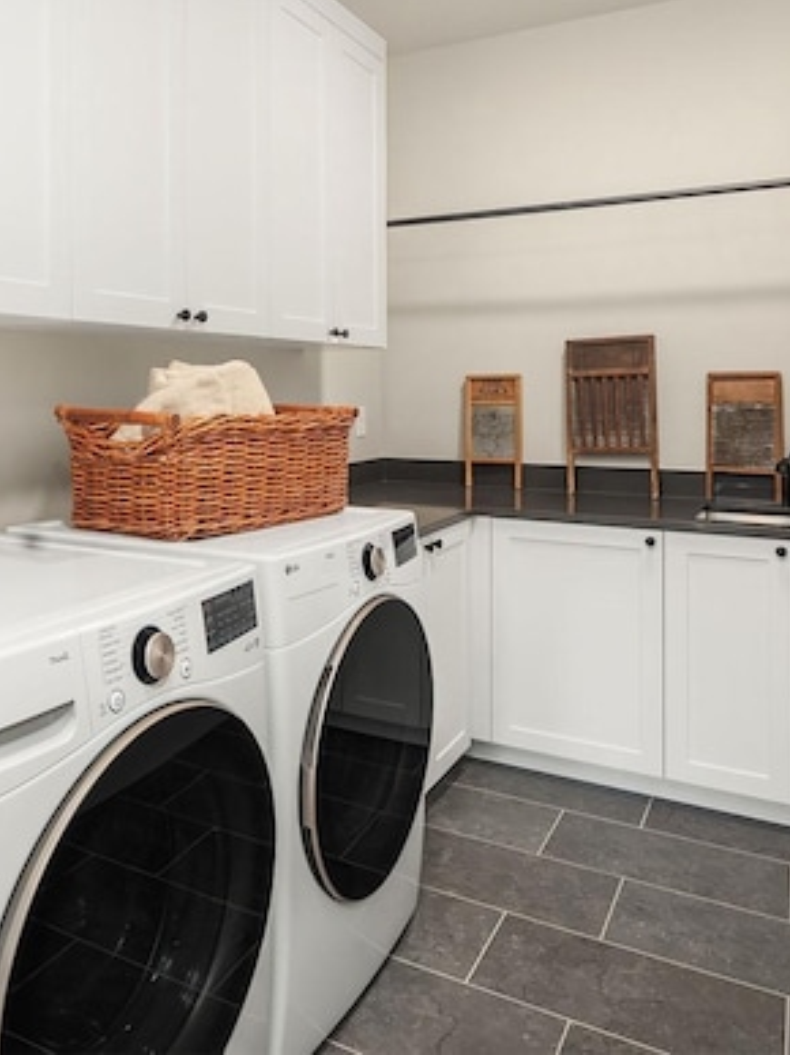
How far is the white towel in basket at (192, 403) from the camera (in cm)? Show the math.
Opposite edges: (111, 437), (273, 406)
Actual span ~ 34.3 cm
Span in pixels = sqrt((273 - 111)**2 + (437 - 406)**2) = 165 px
Focal length ~ 900 px
Distance = focal length * actual span / span in pixels = 900 * 34.3 / 165 = 187.1 cm
